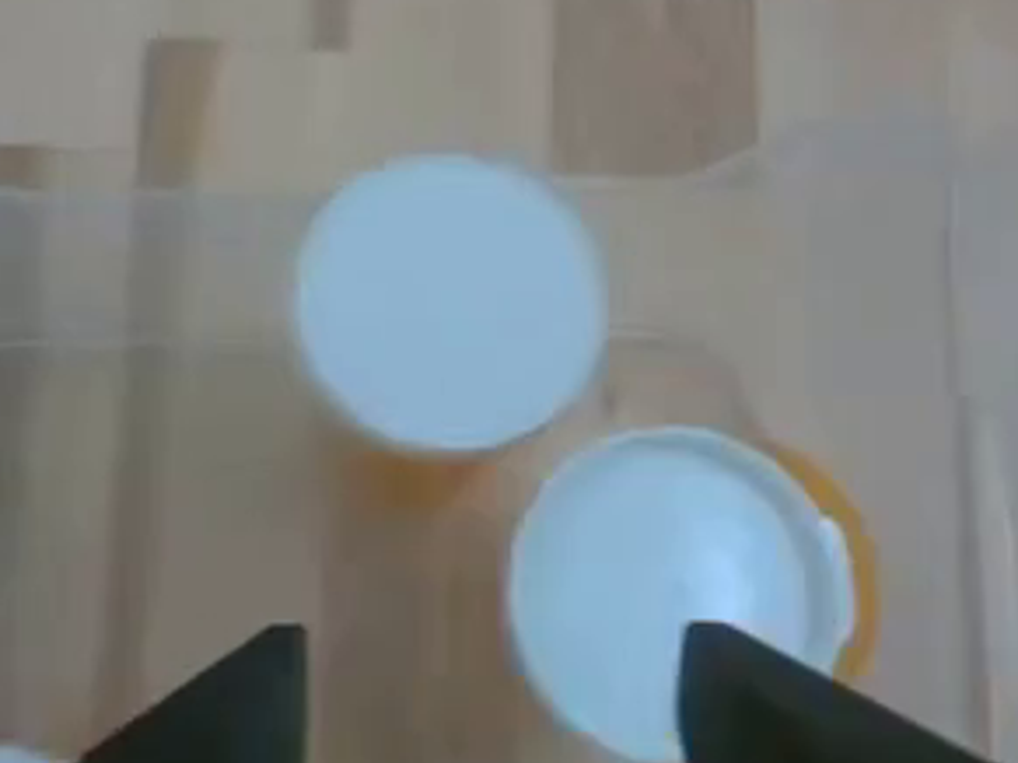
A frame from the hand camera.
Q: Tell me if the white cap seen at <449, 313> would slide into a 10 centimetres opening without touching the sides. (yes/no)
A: yes
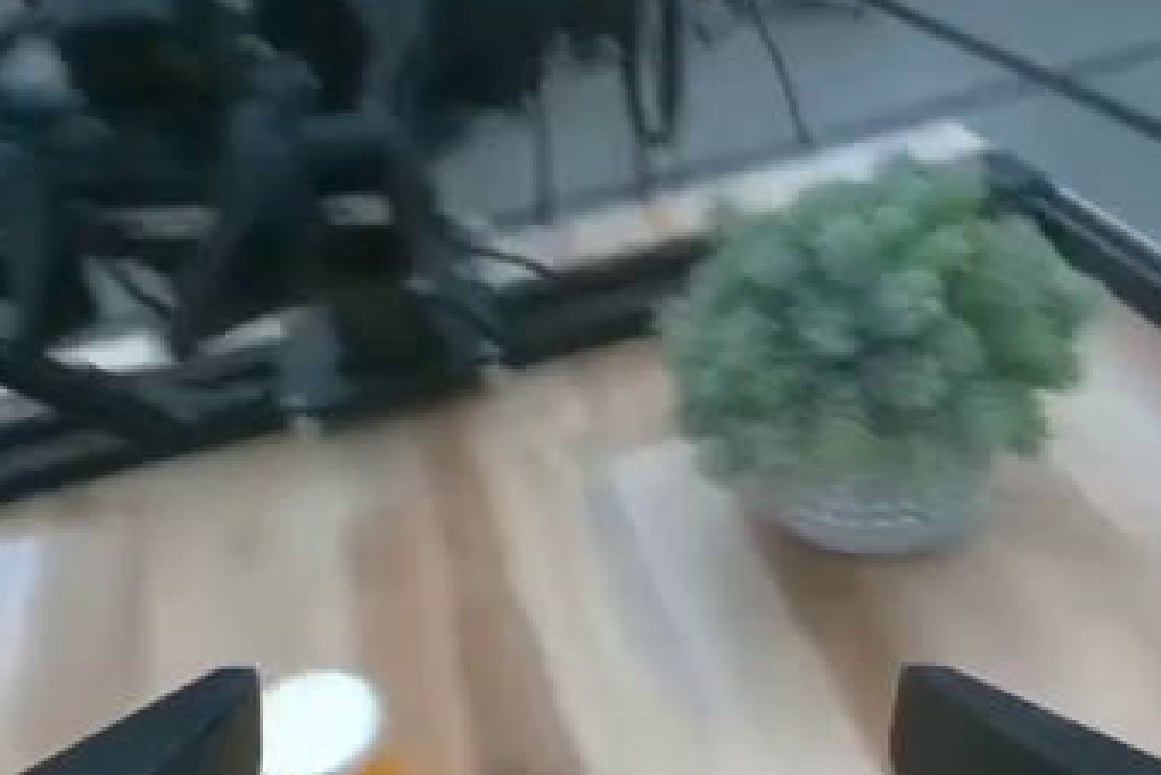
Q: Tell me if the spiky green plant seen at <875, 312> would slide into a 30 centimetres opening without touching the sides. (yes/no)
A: yes
